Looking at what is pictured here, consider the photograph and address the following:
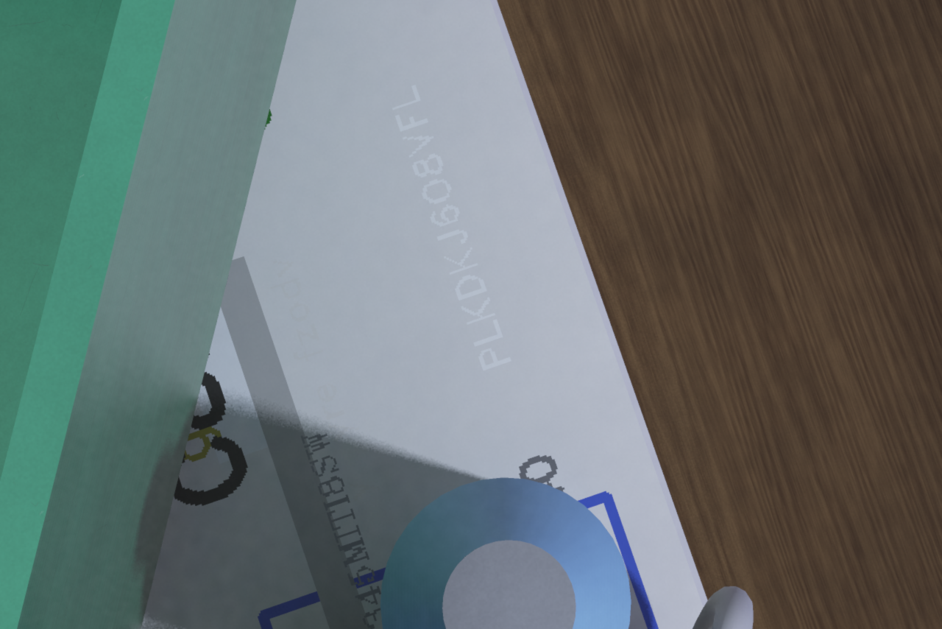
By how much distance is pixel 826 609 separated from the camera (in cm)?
142.3

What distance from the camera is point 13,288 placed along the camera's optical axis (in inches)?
29.92

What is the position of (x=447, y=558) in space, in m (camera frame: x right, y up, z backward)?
(-0.005, -0.057, -0.621)

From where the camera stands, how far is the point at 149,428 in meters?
0.668

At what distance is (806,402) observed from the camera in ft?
4.702

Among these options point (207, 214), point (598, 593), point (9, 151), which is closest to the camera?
point (598, 593)

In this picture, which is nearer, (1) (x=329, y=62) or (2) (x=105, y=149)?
(2) (x=105, y=149)

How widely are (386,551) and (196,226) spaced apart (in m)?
0.135

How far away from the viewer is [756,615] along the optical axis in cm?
142.3

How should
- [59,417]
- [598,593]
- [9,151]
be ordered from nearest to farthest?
[59,417]
[598,593]
[9,151]

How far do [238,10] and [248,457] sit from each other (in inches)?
6.27

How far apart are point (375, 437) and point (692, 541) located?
2.258 ft

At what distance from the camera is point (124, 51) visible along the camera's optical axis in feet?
1.793

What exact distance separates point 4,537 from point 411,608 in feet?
0.408

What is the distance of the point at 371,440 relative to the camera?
2.492ft

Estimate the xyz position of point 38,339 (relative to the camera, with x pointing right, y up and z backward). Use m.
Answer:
(-0.088, -0.005, -0.541)

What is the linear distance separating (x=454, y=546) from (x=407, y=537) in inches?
0.87

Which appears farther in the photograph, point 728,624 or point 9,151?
point 9,151

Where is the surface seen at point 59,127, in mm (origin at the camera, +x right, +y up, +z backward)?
(-119, 54, -764)

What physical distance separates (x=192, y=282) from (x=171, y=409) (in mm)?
39

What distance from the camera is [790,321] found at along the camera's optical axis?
4.715 ft

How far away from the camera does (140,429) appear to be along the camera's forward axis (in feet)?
2.137
